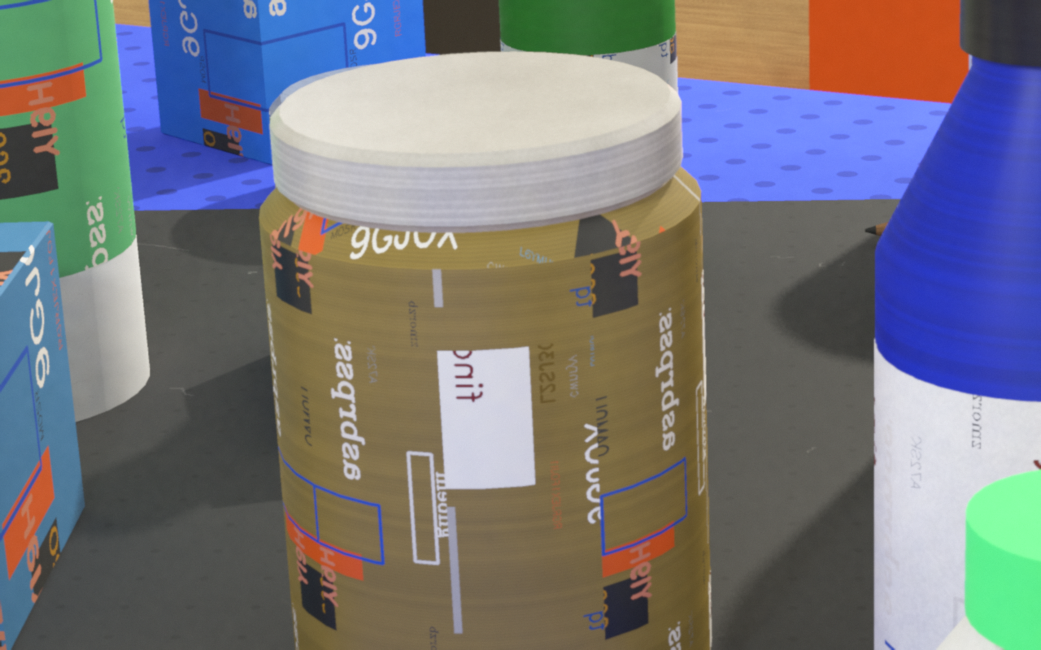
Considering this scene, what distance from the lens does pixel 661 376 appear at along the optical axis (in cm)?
48.5

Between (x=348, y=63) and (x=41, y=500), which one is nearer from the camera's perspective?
(x=41, y=500)

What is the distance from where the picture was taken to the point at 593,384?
0.474 metres

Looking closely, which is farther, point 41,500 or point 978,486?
point 41,500

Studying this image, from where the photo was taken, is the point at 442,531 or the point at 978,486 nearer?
the point at 978,486

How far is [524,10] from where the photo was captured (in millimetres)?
729

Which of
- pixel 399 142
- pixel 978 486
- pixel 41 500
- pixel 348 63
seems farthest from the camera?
pixel 348 63

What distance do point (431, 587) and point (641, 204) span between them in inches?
3.22

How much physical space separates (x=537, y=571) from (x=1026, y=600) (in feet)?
0.604

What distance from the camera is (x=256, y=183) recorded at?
0.885 meters

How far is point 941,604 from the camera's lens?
0.430m

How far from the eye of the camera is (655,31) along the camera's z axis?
732 mm

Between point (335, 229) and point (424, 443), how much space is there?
1.67 inches

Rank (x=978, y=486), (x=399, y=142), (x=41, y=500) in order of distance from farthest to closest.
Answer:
(x=41, y=500)
(x=399, y=142)
(x=978, y=486)

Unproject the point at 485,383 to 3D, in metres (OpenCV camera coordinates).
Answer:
(-0.006, 0.011, 0.469)

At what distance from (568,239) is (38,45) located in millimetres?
228

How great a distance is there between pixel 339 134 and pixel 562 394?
2.48 inches

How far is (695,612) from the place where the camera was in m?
0.512

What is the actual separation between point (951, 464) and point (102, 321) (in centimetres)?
31.7

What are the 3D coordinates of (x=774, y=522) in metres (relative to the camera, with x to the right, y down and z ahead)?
(0.059, 0.046, 0.599)

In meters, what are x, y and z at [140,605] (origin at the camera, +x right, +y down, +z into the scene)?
(-0.084, 0.062, 0.573)

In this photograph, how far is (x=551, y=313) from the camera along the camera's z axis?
0.466m

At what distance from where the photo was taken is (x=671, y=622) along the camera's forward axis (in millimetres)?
503
